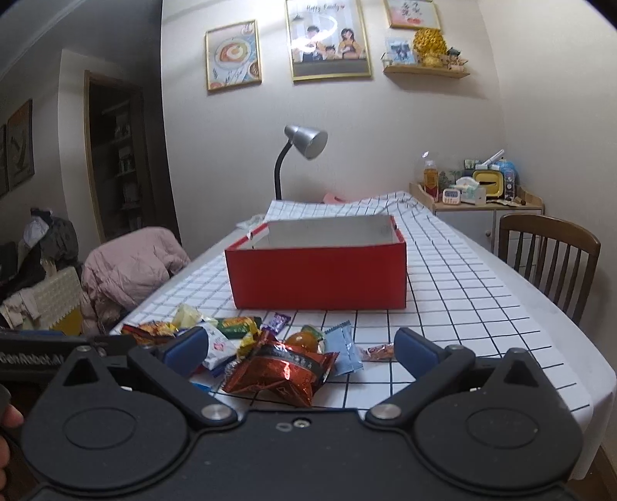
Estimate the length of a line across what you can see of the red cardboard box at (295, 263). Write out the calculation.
Actual size ≈ 27.5 cm
Edge pixels: (227, 265), (406, 261)
Size in pixels = √((406 − 227)² + (265 − 261)²) = 179 px
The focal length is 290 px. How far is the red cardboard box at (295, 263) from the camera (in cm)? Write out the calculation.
Depth = focal length × actual size ÷ size in pixels = 290 × 27.5 ÷ 179 = 44.6 cm
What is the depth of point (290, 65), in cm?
118.6
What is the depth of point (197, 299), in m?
0.533
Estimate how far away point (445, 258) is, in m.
0.593
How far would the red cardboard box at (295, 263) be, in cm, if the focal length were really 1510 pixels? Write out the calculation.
Depth = focal length × actual size ÷ size in pixels = 1510 × 27.5 ÷ 179 = 232.0 cm
